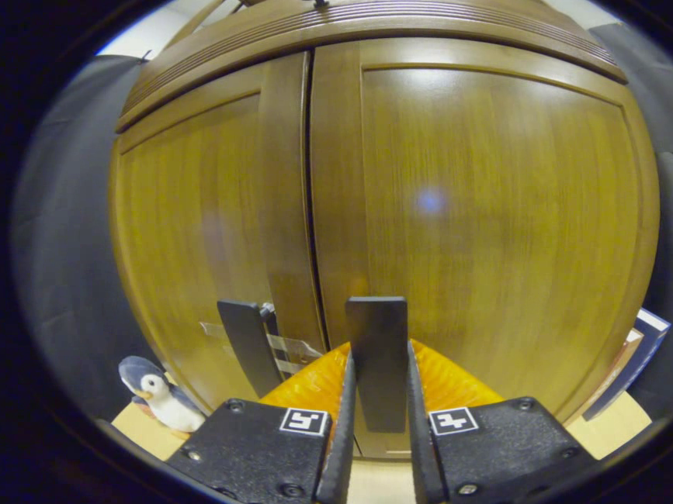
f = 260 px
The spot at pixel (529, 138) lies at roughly 100 millimeters from the camera.
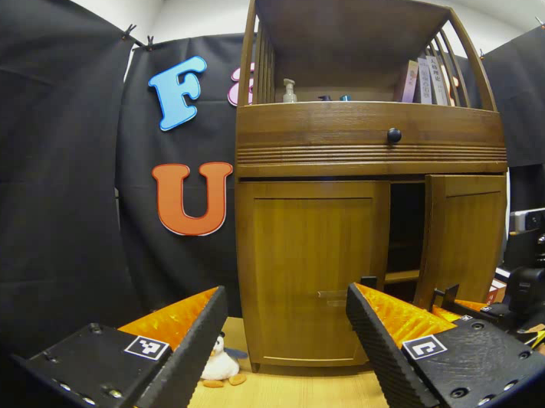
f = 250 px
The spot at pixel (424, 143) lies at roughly 343 millimeters from the camera.
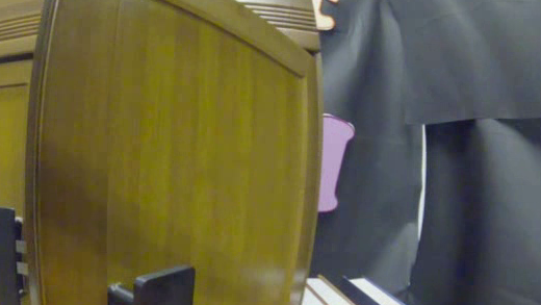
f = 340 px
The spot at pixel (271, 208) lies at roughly 279 millimeters from the camera.
